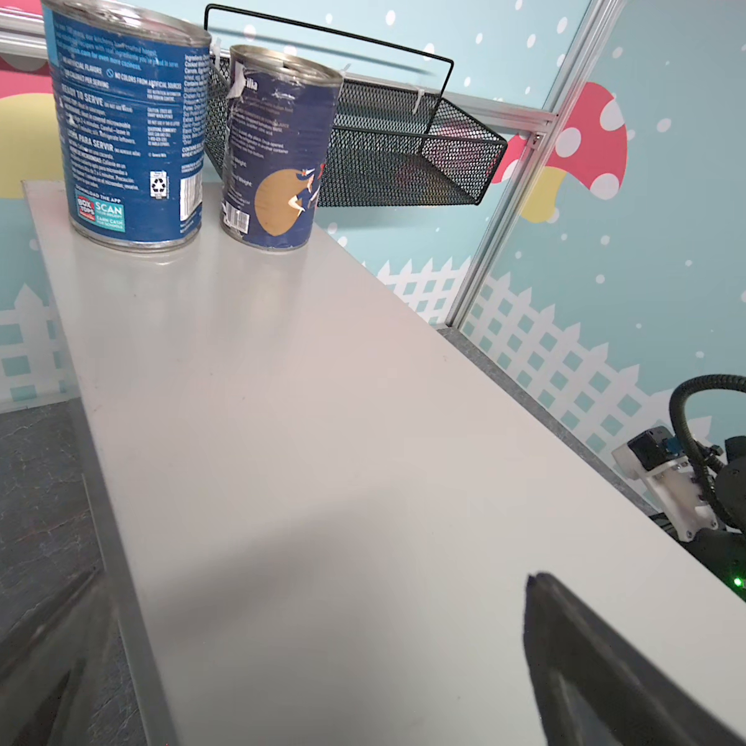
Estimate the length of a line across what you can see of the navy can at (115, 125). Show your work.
Real size: about 7.8 cm
Edge pixels: (59, 125), (205, 125)
Size in the image = 205 - 59 = 146 px
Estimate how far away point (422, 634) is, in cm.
13.5
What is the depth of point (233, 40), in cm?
48.8
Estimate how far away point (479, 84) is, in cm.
68.8
